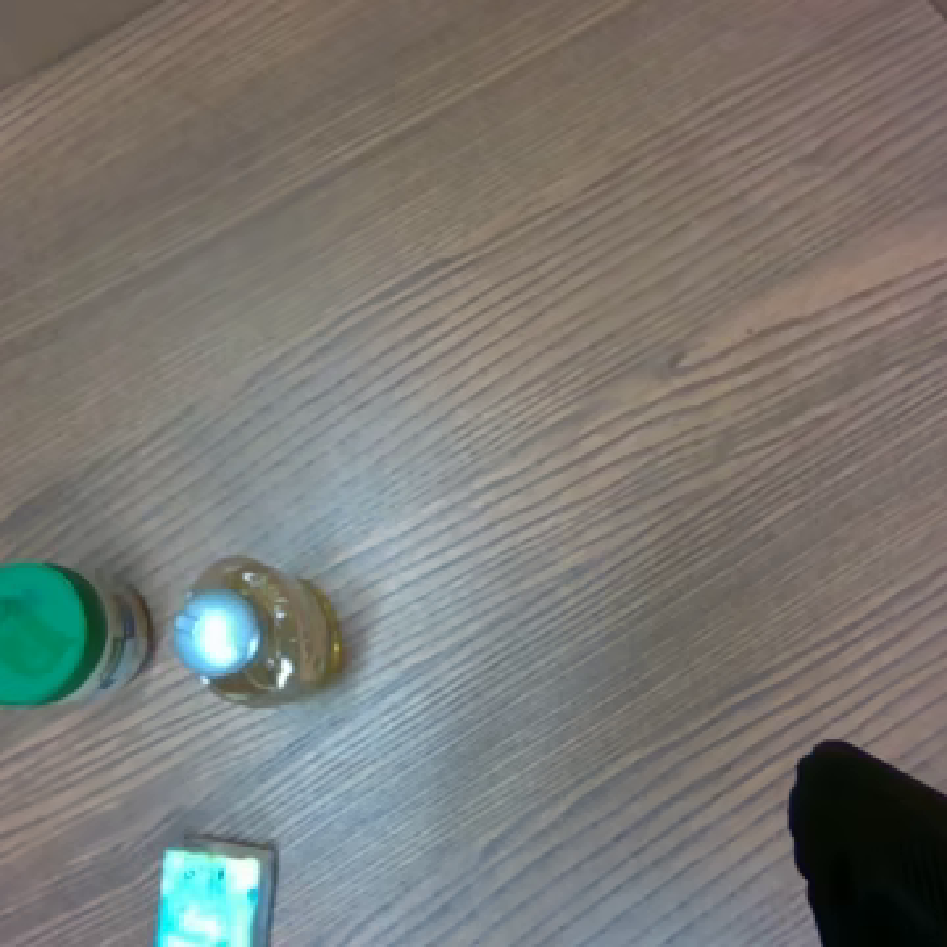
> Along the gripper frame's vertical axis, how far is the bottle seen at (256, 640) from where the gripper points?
5.9 inches down
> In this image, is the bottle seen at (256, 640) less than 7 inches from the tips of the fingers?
no
